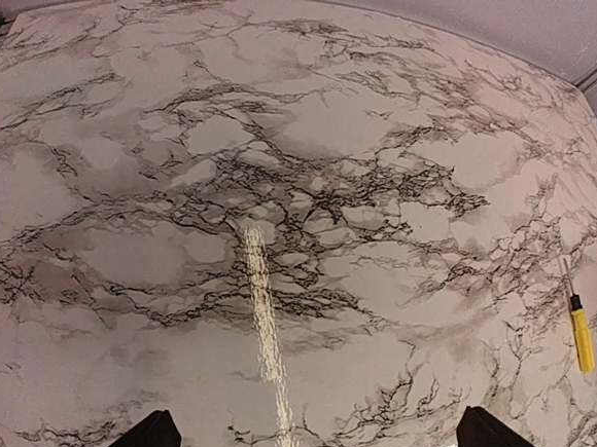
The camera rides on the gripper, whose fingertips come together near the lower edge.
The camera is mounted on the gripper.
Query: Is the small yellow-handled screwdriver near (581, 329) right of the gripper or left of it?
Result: right
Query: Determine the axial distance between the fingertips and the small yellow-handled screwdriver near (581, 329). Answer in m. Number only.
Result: 0.204
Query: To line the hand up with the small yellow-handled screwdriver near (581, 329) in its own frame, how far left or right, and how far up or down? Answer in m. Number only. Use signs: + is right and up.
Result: 0.324, -0.133
